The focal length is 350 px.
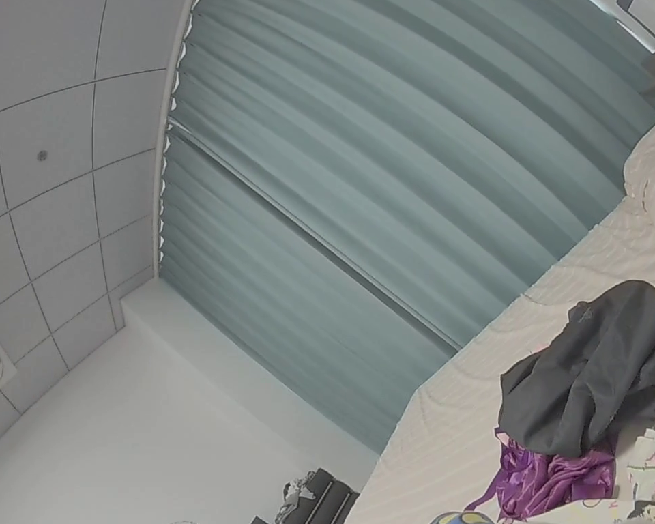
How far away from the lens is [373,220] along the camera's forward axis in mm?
1940

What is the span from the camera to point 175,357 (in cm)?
320.8

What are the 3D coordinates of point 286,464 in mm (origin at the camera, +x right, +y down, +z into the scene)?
(-469, 1785, 2955)

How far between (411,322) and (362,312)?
0.34 m

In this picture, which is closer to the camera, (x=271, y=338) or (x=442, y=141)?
(x=442, y=141)

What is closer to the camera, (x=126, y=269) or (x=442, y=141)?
(x=442, y=141)

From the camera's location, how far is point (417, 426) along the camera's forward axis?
1340mm

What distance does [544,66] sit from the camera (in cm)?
122.7

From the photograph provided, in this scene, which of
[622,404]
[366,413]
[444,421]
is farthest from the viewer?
[366,413]

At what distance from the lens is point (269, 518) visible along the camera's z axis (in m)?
2.59

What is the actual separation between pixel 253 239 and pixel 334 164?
0.90 metres

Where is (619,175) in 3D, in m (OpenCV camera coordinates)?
(1.165, -0.447, 1.167)

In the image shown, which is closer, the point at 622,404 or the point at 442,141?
the point at 622,404

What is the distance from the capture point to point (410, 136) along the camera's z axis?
1643 millimetres

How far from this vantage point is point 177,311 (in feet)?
11.35

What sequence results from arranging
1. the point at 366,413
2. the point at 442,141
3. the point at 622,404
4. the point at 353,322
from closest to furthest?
the point at 622,404, the point at 442,141, the point at 353,322, the point at 366,413

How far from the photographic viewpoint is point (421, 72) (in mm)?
1502

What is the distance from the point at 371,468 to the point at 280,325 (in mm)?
1504

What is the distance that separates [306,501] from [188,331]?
73.26 inches

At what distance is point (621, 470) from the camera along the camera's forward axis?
10.64 inches

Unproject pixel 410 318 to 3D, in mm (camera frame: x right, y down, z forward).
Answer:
(488, 329, 2070)

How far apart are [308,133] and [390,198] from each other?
1.910 feet

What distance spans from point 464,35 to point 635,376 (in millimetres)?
1558
